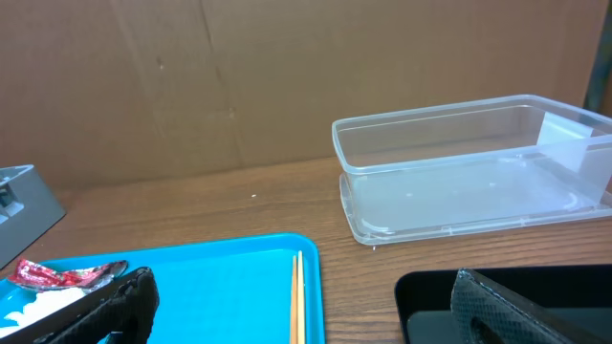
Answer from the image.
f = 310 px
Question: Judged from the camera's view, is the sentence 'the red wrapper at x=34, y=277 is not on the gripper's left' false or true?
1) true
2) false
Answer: 2

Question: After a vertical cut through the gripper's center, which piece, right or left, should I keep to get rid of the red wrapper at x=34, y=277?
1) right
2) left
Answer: 1

